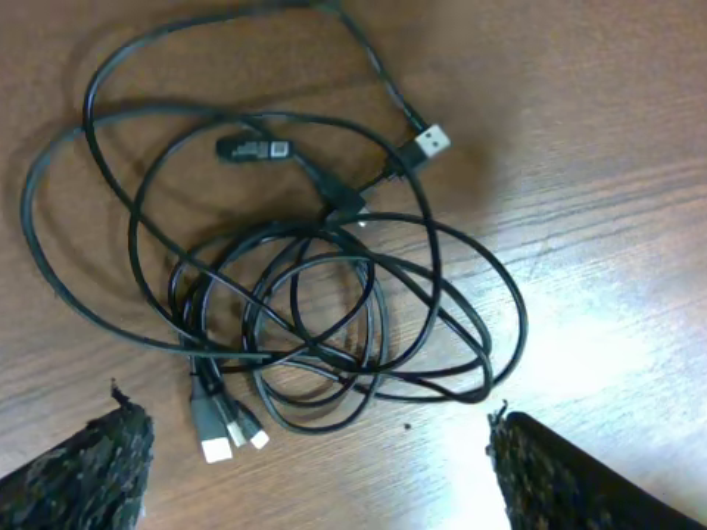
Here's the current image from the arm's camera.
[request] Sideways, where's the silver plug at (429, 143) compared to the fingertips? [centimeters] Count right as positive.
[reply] 4.9
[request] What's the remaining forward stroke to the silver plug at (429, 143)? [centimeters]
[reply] 18.0
